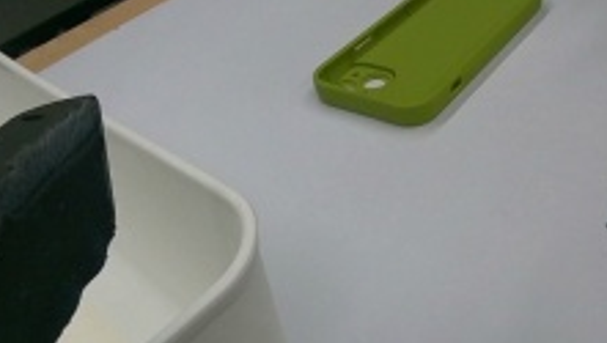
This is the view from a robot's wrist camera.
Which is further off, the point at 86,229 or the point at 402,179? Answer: point at 402,179
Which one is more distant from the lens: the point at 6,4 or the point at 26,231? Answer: point at 6,4
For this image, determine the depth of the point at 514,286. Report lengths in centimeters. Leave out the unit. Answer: 21.5
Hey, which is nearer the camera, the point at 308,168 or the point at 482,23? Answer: point at 308,168
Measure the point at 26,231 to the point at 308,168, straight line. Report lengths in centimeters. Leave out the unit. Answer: 21.9
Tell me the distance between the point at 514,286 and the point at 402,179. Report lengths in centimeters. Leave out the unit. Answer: 7.5
